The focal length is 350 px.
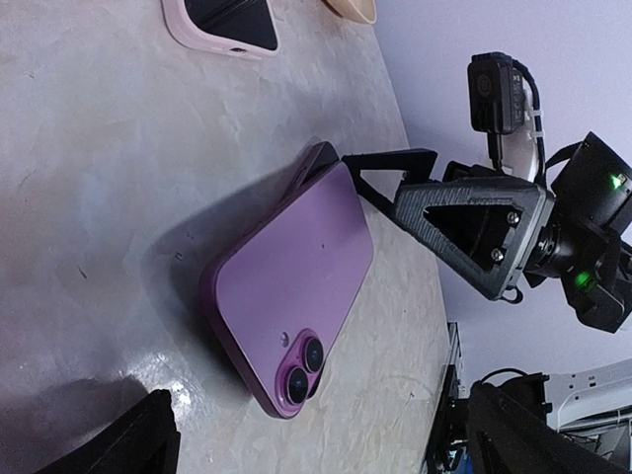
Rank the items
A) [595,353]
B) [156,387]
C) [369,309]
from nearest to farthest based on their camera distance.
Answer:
[156,387], [369,309], [595,353]

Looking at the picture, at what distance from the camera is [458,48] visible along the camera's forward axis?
0.481m

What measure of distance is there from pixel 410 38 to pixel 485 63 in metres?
0.397

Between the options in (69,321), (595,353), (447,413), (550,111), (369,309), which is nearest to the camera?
(69,321)

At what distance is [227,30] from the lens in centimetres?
13.7

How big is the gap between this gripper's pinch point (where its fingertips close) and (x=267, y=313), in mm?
42

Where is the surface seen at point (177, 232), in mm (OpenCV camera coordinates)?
(-49, -2, 117)

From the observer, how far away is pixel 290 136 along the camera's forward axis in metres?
0.196

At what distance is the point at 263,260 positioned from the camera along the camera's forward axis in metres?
0.127

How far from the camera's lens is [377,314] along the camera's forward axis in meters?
0.268

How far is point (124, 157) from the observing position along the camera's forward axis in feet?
0.330

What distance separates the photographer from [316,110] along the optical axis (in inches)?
9.14

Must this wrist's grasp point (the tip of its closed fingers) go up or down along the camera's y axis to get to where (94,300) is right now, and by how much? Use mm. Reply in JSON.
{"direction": "up", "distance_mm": 33}

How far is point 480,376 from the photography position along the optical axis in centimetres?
62.3

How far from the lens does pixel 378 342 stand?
0.861 feet

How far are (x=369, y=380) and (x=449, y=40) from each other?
0.525 m

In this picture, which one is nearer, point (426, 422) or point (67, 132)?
point (67, 132)

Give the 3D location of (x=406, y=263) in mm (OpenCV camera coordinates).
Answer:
(95, 27, 363)

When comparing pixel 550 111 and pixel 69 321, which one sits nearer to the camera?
pixel 69 321

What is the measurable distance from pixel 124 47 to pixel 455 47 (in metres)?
0.541

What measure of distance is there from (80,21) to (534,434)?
179 mm

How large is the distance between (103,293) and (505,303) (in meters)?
0.633

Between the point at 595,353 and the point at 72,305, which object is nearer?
the point at 72,305

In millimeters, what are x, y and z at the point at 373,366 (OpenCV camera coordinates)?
(42, 97, 247)

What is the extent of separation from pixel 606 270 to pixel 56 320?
1.054ft

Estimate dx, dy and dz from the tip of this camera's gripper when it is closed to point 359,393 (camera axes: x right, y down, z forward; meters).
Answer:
(0.028, 0.055, 0.127)

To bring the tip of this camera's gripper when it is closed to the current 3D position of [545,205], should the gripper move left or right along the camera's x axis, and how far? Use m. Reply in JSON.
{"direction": "right", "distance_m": 0.115}
